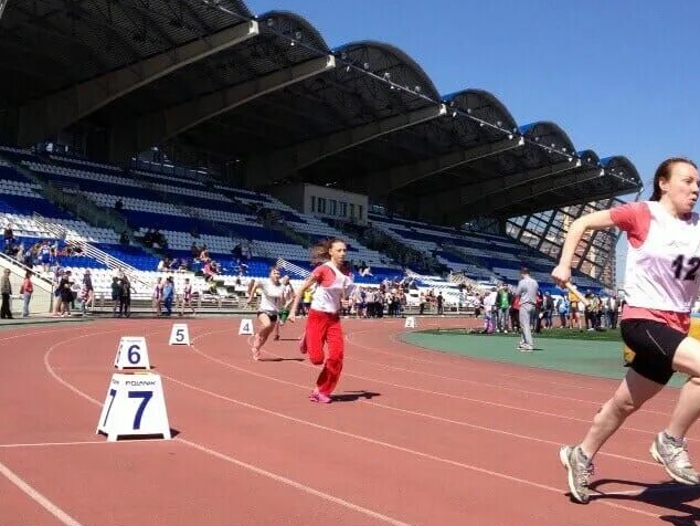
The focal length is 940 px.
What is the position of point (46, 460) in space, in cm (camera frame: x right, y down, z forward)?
(-217, 141, 680)

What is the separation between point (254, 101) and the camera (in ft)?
178

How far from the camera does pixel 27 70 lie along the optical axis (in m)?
47.4

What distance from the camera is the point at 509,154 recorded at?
73.1 m

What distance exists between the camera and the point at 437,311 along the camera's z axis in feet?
180

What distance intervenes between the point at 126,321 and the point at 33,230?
33.1 ft

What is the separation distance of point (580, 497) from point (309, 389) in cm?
693

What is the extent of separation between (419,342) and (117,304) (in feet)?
44.6

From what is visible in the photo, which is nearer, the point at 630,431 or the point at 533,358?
the point at 630,431

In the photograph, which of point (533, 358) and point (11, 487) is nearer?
point (11, 487)

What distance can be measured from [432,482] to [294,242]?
169ft

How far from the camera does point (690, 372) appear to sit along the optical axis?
200 inches

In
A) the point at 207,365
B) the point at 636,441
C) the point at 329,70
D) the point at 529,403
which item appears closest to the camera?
the point at 636,441

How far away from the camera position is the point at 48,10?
137 feet

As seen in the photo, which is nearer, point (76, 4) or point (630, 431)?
point (630, 431)

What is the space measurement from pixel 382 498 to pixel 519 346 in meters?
17.8

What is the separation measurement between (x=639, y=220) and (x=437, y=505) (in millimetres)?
2088

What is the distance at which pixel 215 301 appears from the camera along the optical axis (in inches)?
1671

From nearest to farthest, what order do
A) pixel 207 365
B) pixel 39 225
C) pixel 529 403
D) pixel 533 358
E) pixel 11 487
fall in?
pixel 11 487 < pixel 529 403 < pixel 207 365 < pixel 533 358 < pixel 39 225

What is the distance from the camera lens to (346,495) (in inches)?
234

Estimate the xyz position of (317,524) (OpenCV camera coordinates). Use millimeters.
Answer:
(-178, 1425, 5201)

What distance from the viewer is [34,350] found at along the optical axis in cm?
1757

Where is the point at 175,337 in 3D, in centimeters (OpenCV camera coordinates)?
(-372, 158, 2003)
